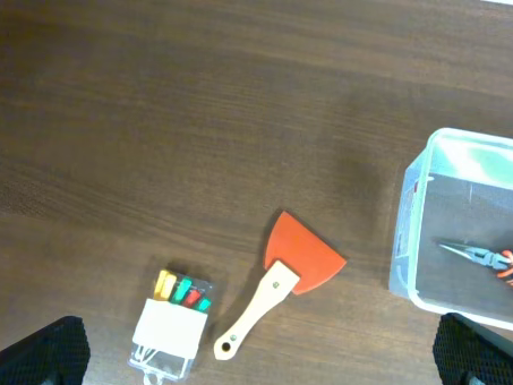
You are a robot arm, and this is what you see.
> Would pushing the orange-bladed scraper toward the gripper mean moving it rightward in the camera's view?
No.
> Shifting the gripper to the camera's right: is that moving closer to the orange-bladed scraper?
Yes.
